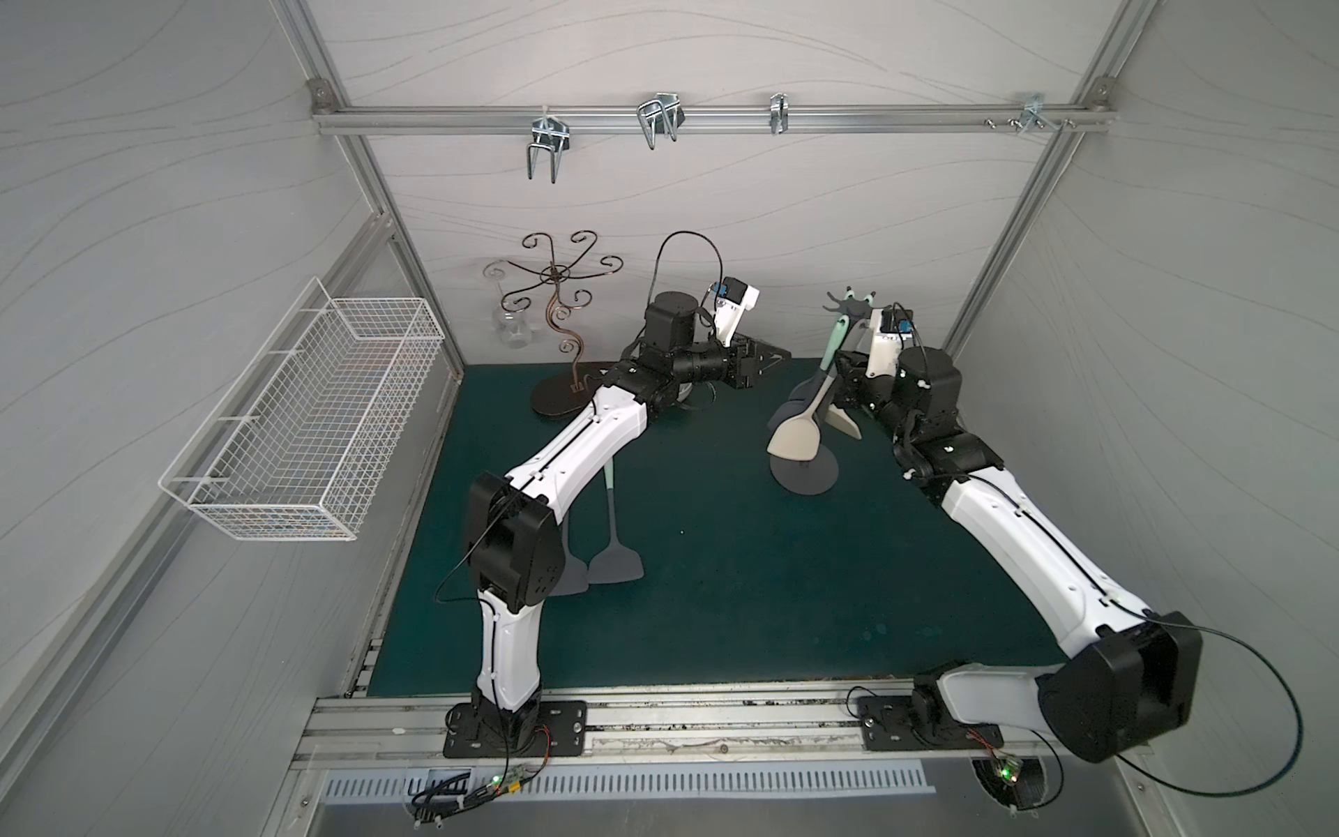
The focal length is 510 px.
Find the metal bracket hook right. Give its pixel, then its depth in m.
(1033, 106), 0.780 m
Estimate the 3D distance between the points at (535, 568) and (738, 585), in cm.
48.5
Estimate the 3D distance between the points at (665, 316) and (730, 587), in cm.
51.3
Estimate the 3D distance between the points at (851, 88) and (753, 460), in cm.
67.6
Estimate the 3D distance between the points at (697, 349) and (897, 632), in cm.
57.8
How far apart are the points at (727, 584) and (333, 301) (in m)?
0.778
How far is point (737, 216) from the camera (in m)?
0.988
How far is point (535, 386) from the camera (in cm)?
115.4
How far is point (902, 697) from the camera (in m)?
0.773
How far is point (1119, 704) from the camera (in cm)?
40.3
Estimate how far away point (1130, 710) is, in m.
0.408
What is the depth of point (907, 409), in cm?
59.6
